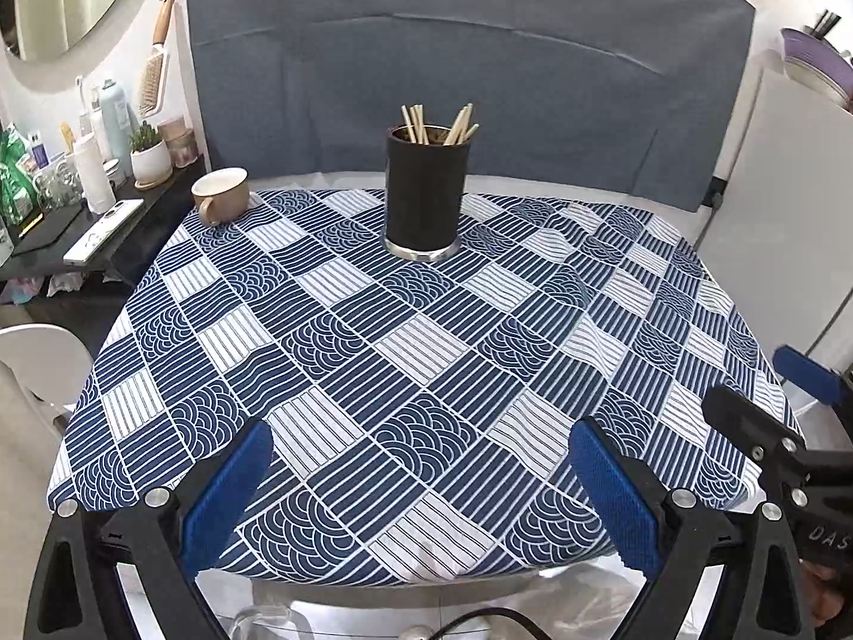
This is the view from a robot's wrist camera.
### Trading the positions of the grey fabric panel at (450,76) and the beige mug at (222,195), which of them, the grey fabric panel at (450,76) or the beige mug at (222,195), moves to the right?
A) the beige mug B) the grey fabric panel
A) the beige mug

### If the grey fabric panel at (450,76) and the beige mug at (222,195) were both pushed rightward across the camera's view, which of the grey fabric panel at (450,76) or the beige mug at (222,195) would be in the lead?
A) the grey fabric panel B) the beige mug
A) the grey fabric panel

